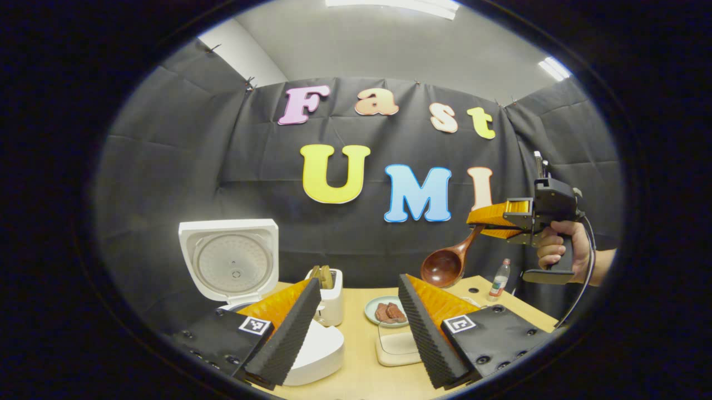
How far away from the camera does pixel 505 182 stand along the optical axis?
81.1 centimetres

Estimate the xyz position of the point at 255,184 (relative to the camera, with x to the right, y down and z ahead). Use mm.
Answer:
(-557, -118, 837)

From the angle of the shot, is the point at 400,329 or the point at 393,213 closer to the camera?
the point at 400,329

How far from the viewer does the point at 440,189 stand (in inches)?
33.35

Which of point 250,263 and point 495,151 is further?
point 495,151

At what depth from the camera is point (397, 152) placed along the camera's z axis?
86.2cm

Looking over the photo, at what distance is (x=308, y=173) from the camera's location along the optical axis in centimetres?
85.2

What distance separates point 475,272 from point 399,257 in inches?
20.09

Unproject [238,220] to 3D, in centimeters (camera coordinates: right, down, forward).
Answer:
(-27.9, 4.4, 34.3)

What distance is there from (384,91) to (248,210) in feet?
3.66

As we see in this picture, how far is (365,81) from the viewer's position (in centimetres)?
89.1

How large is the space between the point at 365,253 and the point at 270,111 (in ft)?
3.63

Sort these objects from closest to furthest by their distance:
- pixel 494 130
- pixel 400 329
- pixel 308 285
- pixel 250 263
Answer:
pixel 308 285
pixel 250 263
pixel 400 329
pixel 494 130

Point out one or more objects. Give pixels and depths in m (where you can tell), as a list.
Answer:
- table [362, 355]
- cooker [231, 260]: 0.331 m
- spoon [443, 265]

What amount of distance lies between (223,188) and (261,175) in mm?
281

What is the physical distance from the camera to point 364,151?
0.86 meters

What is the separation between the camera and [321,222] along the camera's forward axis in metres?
0.86

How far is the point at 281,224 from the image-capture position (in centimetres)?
84.9
